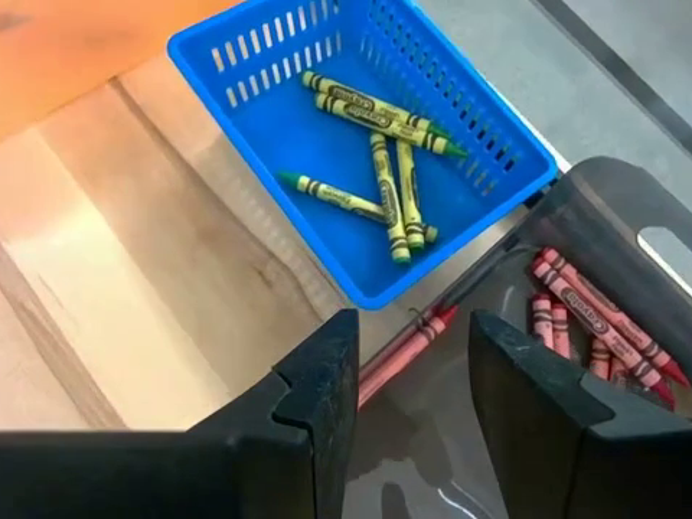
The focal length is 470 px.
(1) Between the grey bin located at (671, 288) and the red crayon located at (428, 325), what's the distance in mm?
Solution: Somewhere around 111 millimeters.
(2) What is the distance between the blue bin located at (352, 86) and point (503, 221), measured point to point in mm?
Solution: About 116 millimeters apart.
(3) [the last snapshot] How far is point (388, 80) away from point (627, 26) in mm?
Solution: The distance is about 1554 millimeters.
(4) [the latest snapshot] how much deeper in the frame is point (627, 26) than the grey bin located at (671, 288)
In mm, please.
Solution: The gap is 1196 millimeters.
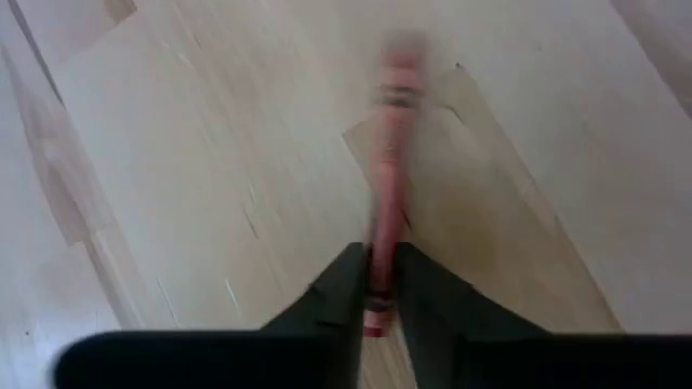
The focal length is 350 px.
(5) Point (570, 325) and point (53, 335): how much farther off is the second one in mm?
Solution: That's about 30 millimeters.
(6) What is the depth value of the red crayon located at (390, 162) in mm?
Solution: 98 millimeters from the camera.
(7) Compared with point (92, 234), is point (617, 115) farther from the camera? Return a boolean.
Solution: False
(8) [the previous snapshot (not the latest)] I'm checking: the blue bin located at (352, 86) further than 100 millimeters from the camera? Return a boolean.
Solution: True
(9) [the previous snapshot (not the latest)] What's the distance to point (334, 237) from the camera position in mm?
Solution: About 245 millimeters.
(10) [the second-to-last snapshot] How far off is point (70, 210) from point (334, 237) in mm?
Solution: Best guess: 135 millimeters.
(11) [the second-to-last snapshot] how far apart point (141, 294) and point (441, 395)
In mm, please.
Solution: Just about 154 millimeters.
